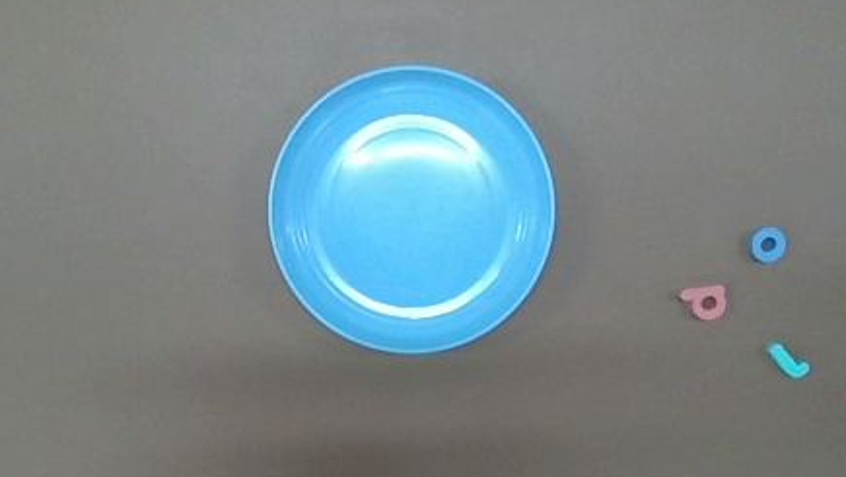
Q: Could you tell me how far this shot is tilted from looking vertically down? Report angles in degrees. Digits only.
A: 3
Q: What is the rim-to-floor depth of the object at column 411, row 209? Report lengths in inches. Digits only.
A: 0.7
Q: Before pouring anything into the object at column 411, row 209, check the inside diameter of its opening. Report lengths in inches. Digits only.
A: 7.3
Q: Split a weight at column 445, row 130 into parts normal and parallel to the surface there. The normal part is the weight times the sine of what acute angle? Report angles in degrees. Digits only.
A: 79
